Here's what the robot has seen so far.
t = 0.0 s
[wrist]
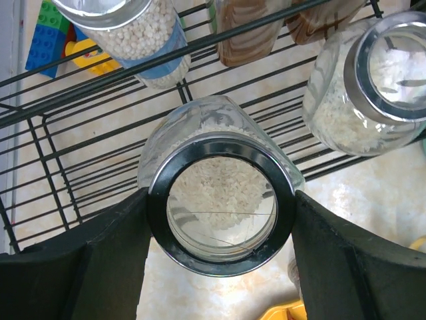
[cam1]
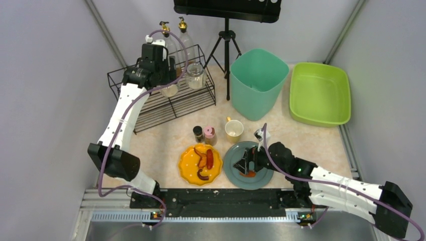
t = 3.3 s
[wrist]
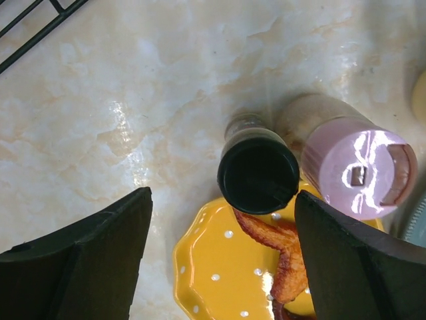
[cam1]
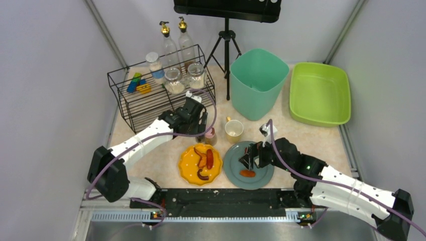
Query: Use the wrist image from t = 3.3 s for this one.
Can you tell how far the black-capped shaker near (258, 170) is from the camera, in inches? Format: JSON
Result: {"answer_in": 5.5}
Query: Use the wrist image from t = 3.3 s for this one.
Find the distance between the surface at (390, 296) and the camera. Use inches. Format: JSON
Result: {"answer_in": 2.5}
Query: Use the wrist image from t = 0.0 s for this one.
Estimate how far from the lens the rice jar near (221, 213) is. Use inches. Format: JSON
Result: {"answer_in": 5.3}
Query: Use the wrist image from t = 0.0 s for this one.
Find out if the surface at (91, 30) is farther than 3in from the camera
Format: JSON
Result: {"answer": true}
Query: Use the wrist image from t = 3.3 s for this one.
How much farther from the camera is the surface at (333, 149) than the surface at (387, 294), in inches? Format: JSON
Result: {"answer_in": 2.7}
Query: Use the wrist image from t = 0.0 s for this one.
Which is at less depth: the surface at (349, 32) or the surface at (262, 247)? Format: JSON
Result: {"answer": "surface at (262, 247)"}
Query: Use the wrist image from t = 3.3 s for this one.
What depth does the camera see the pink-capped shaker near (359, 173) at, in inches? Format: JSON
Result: {"answer_in": 5.3}
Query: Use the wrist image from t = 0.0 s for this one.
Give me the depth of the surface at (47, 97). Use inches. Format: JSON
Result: {"answer_in": 16.9}
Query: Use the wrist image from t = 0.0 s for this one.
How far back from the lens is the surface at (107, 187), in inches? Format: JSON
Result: {"answer_in": 17.0}
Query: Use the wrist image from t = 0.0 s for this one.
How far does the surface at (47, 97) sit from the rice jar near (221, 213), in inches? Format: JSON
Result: {"answer_in": 15.8}
